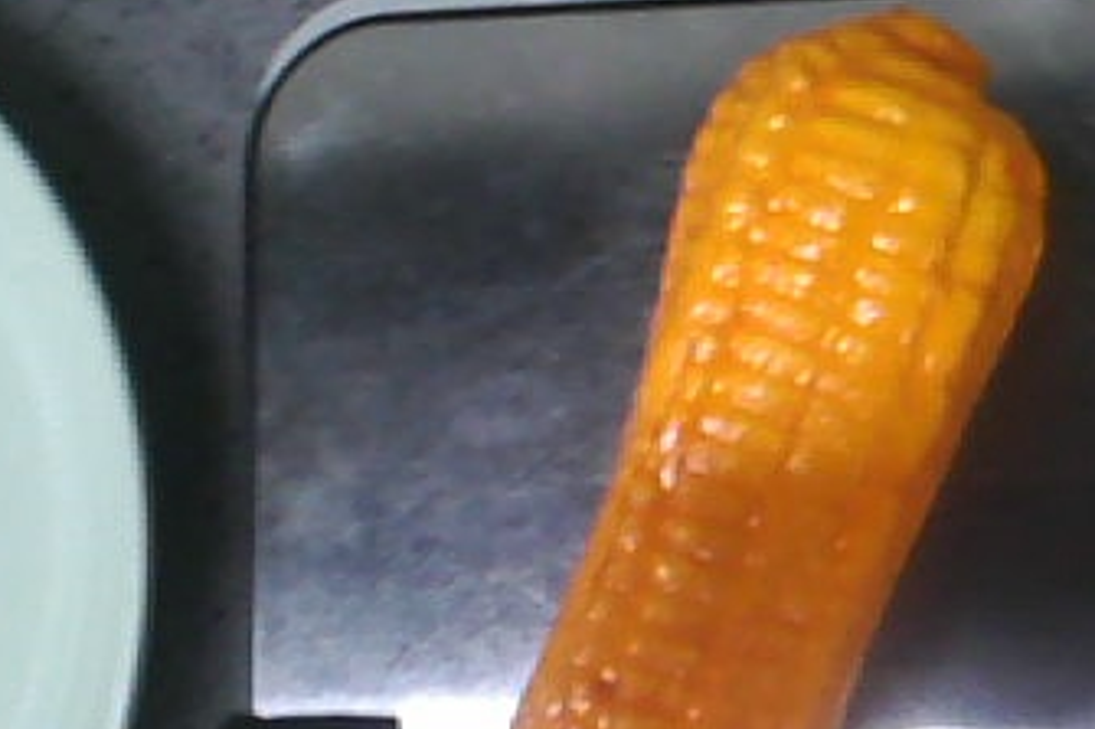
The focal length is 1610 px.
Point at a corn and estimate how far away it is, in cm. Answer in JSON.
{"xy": [854, 227], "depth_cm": 17.7}
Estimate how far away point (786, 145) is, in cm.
17.8
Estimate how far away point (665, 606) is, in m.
0.179
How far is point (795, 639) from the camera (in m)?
0.178
